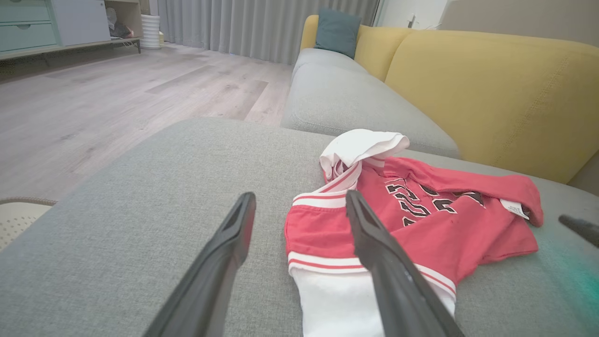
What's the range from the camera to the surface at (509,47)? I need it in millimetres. Roughly 649 mm.
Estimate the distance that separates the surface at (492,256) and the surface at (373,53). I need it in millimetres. About 1976 mm apart.
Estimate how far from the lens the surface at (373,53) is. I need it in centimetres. Close to 183.0 cm.
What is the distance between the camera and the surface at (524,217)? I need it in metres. Close to 0.283 m.
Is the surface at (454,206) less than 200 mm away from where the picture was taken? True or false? False
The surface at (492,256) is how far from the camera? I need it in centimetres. I'd say 24.0 cm.
